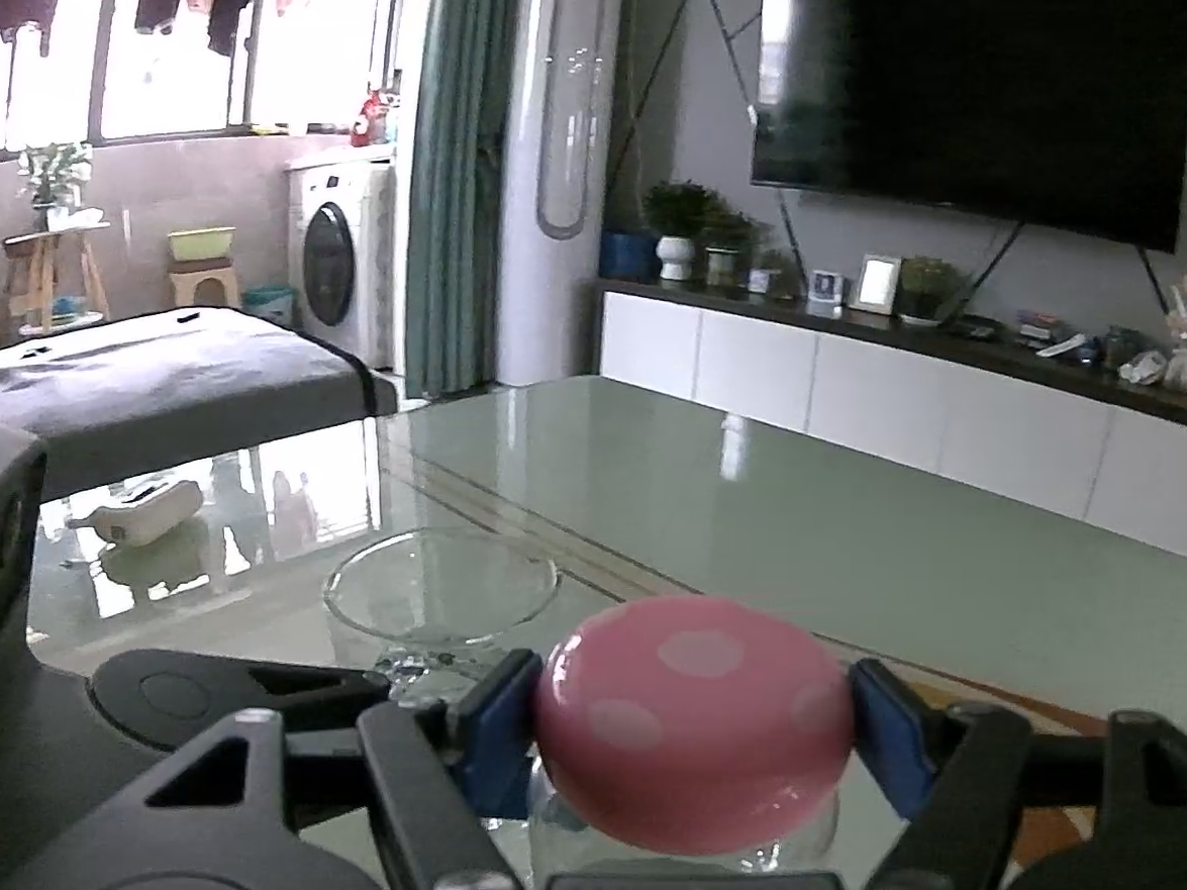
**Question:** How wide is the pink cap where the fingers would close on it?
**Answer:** approx. 53 mm

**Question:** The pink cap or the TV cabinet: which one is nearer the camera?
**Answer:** the pink cap

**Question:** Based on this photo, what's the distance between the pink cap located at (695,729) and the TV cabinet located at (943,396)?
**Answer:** approx. 1711 mm

